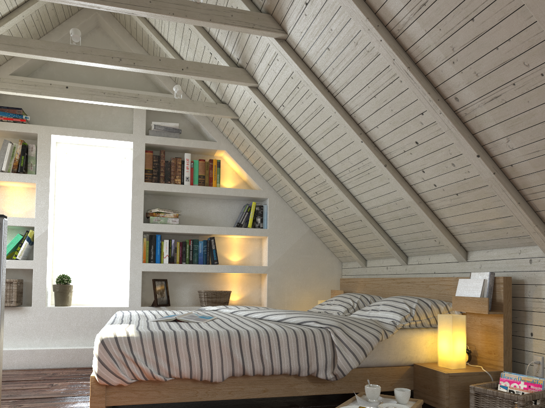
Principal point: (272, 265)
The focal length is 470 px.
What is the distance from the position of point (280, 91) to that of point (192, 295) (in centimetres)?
197

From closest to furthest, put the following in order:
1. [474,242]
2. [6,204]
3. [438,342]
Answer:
[438,342], [474,242], [6,204]

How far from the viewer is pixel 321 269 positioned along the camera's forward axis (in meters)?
4.15

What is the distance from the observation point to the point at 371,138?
243cm

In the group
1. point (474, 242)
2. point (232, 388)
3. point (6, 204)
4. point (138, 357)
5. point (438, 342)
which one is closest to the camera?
point (138, 357)

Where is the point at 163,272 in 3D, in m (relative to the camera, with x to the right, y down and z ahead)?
(-0.93, 0.06, 3.98)

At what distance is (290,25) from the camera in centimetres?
222

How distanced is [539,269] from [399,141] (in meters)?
0.87

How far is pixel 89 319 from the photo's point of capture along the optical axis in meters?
3.62

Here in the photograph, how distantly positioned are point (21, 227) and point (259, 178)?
76.0 inches

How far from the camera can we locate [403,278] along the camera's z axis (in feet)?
9.88

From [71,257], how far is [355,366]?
2821 millimetres

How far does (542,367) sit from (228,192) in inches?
105

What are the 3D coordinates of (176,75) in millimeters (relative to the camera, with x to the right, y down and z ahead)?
(-565, -1117, 2752)

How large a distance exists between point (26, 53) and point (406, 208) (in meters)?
2.26

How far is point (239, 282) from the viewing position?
415cm

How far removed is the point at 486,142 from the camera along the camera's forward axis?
188cm

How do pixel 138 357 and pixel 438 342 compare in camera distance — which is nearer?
pixel 138 357

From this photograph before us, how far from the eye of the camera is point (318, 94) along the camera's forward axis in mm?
2407

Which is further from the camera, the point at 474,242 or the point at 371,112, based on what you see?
the point at 474,242

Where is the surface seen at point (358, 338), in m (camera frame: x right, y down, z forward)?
(0.39, 0.33, 2.13)

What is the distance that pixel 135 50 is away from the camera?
3.78 metres

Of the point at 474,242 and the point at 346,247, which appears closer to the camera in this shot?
the point at 474,242
